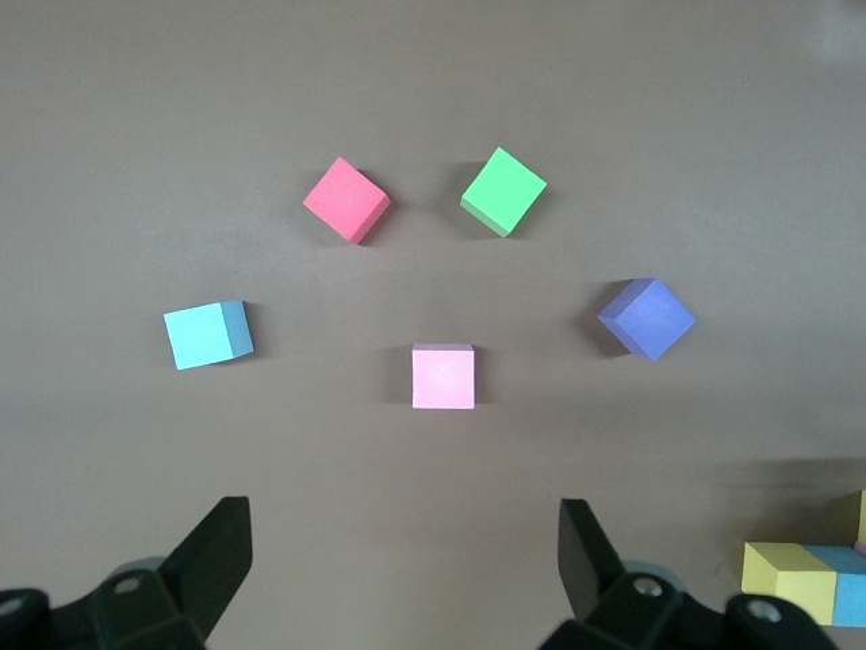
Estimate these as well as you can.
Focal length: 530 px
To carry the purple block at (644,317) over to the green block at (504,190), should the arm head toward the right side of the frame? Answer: no
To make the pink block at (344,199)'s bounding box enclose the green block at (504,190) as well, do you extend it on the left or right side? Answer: right
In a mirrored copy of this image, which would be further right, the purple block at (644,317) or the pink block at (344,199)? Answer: the pink block
